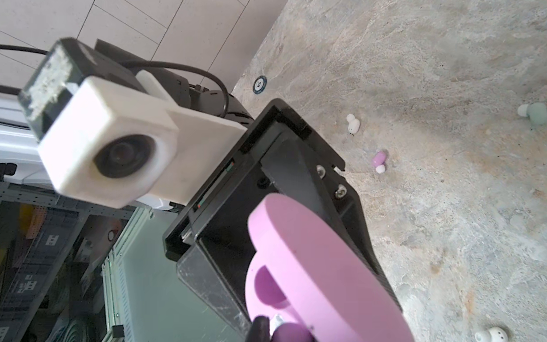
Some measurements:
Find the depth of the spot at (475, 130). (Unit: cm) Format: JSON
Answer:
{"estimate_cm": 33.7}
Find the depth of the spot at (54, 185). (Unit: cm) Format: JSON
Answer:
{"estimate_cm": 9.3}
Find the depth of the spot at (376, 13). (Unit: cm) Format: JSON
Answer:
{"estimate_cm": 47.8}
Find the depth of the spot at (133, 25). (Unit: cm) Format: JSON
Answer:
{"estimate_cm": 62.1}
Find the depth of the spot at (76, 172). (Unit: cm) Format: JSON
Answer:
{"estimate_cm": 9.3}
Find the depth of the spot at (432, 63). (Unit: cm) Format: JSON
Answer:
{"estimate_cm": 39.2}
